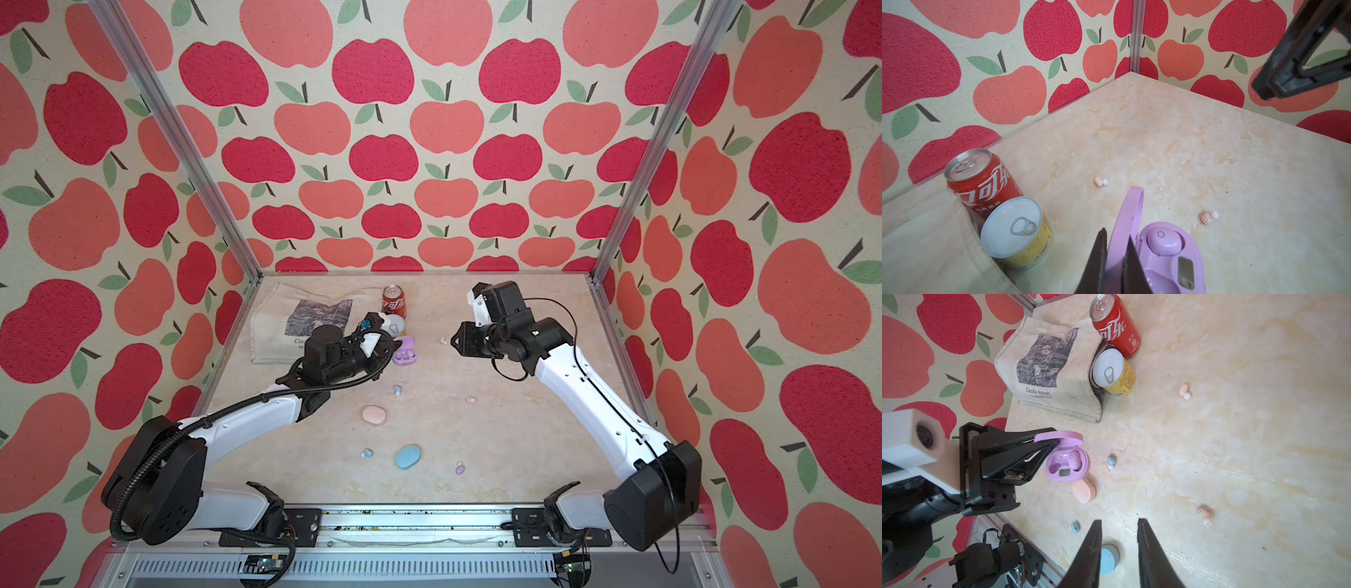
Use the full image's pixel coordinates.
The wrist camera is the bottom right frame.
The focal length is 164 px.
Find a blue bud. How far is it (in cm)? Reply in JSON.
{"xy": [1111, 461], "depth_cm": 35.8}
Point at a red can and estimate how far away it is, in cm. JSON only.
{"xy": [1117, 327], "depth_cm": 30.0}
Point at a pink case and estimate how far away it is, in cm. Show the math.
Location: (1083, 490)
Endpoints: (1074, 495), (1093, 484)
Apparent size = √((1093 − 1074)² + (495 − 484)²) = 22 px
Physical size ≈ 5.0 cm
Distance from the camera = focal length × physical size / apparent size = 164 × 5.0 / 22 = 37.3 cm
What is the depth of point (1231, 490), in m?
0.259
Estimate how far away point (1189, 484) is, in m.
0.289
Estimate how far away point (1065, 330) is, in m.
0.478
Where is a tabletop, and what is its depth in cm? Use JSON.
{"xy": [1237, 446], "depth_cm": 26.3}
